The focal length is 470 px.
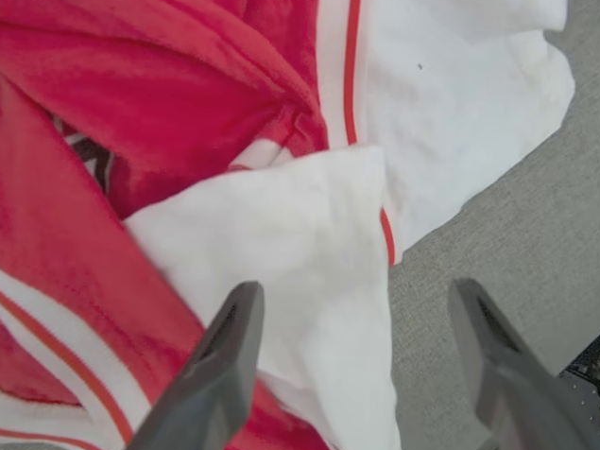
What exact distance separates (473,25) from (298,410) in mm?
148

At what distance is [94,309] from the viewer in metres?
0.142

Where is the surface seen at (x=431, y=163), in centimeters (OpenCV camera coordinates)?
(5.2, -2.5, 18.0)

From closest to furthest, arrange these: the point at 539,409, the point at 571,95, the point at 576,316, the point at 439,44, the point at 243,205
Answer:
the point at 539,409 → the point at 243,205 → the point at 439,44 → the point at 571,95 → the point at 576,316

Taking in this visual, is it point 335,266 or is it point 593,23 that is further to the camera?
point 593,23

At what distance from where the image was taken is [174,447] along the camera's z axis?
68mm

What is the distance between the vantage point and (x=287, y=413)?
0.156 meters

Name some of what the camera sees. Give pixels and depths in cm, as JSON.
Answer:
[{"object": "garment", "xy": [155, 84], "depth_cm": 14.2}]

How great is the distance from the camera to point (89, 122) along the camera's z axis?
14.2 centimetres

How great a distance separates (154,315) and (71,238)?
0.032 m

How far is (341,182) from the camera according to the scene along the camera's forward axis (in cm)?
12.6

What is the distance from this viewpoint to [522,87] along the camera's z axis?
0.618 ft

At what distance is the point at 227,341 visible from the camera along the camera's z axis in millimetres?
87

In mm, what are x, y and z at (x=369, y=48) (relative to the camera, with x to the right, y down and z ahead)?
(24, -61, 158)

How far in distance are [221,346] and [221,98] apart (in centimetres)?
8.6

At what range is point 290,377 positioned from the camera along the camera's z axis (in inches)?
5.33

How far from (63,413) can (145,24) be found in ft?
0.401
